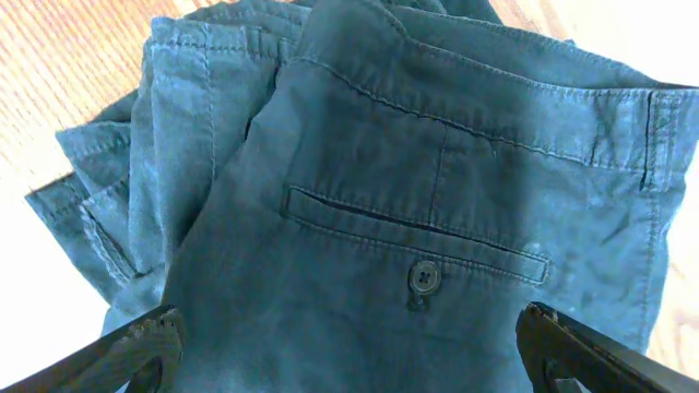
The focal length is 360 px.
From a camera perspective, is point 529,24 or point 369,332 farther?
point 529,24

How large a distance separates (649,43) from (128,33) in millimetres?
415

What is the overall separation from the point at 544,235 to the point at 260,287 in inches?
5.52

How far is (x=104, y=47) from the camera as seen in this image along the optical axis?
0.181 metres

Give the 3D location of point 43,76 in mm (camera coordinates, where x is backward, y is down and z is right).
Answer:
(-172, -59, -151)

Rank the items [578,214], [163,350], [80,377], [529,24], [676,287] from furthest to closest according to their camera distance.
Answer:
[676,287] → [529,24] → [578,214] → [163,350] → [80,377]

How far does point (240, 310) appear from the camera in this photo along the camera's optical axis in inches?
5.71

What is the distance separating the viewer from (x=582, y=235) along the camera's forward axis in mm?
182

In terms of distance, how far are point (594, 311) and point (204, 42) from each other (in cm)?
23.3

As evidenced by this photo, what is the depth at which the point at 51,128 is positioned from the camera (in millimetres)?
172

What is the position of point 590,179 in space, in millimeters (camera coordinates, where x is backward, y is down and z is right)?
(-183, -9, 124)

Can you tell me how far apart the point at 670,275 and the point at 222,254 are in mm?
432

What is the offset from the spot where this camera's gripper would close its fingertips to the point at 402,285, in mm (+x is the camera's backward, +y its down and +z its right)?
(-66, 6, 24)

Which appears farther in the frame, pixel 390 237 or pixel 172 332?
pixel 390 237

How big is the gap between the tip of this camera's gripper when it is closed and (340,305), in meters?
0.064

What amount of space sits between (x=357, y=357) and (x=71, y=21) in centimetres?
21.6

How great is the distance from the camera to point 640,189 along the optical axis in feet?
0.597

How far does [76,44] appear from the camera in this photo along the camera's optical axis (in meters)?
0.177

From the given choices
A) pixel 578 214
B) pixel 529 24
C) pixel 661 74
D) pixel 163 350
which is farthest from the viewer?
pixel 661 74

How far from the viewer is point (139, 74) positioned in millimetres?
187

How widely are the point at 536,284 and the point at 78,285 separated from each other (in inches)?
8.99

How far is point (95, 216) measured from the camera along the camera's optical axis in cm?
17.5

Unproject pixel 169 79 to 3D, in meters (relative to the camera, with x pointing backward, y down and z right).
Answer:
(-0.157, -0.053, -0.081)

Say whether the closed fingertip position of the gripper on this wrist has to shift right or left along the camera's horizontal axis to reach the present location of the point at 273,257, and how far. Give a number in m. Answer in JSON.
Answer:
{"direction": "left", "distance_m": 0.032}

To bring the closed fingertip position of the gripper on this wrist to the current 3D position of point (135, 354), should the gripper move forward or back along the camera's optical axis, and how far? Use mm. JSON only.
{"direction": "back", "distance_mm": 21}

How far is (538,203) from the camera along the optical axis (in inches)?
7.06

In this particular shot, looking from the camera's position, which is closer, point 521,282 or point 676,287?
point 521,282
